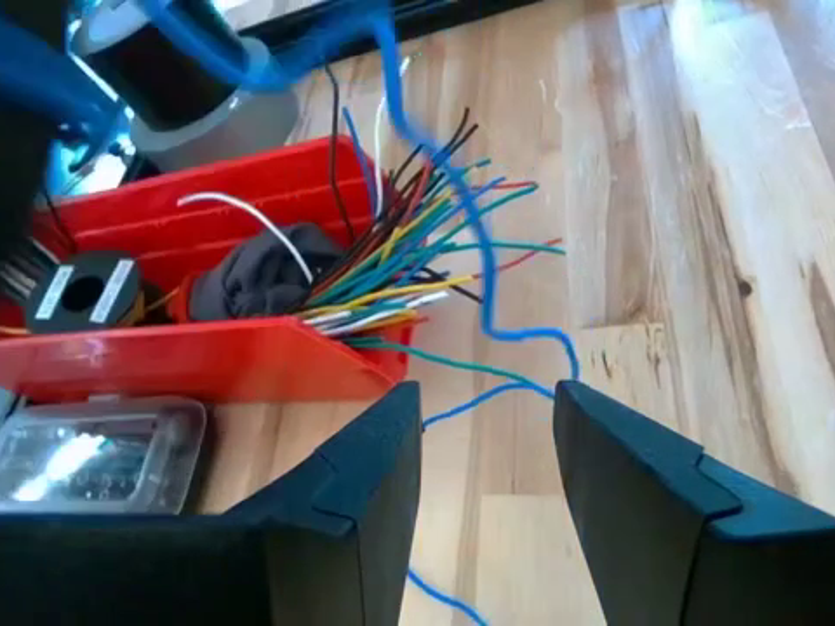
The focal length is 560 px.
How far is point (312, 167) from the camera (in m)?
0.280
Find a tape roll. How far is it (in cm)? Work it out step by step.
Location: (84, 298)
Opposite edges: (30, 297), (141, 286)
Span in pixels = √((141 - 30)² + (297 - 286)²) = 112 px
Actual span ≈ 6.5 cm
Distance = focal length × actual span / span in pixels = 560 × 6.5 / 112 = 32.5 cm
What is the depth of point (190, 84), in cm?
41.8
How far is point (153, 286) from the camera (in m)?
0.350
